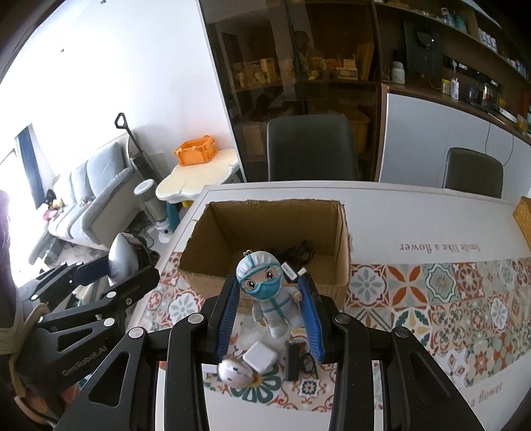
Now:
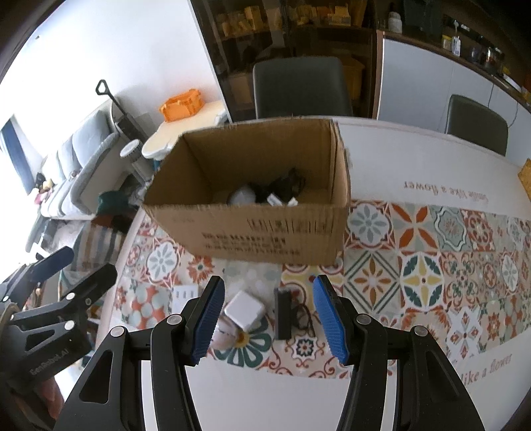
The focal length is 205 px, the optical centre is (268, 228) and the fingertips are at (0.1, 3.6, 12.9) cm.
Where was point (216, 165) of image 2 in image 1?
[237, 232]
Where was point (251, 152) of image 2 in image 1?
[269, 224]
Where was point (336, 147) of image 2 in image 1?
[341, 227]
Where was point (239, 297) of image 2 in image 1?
[255, 346]
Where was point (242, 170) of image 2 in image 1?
[260, 239]
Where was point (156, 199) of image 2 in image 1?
[188, 263]
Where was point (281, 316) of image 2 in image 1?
[290, 362]
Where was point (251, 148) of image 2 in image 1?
[269, 221]
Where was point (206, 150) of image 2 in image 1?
[230, 220]
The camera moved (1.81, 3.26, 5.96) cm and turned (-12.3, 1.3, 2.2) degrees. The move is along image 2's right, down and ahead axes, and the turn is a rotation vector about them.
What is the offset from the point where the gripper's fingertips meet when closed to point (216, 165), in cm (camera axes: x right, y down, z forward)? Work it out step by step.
In image 1: (237, 232)
Lens distortion: too large to triangulate
Depth ≈ 33.1 cm
Right of the camera ≈ -8.9 cm
Down from the camera ≈ -10.7 cm
From the fingertips = (right, down, depth) − fingertips = (-8.9, -10.7, 33.1) − (0.1, 3.6, 12.9) = (-9.0, -14.3, 20.2) cm
Would closing now pinch that exact spot? no
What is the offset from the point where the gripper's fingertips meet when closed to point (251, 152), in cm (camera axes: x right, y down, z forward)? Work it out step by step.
In image 1: (269, 224)
Lens distortion: too large to triangulate
Depth ≈ 29.7 cm
Right of the camera ≈ -2.6 cm
Down from the camera ≈ -11.6 cm
From the fingertips = (right, down, depth) − fingertips = (-2.6, -11.6, 29.7) − (0.1, 3.6, 12.9) = (-2.7, -15.2, 16.8) cm
Would closing now pinch that exact spot? no
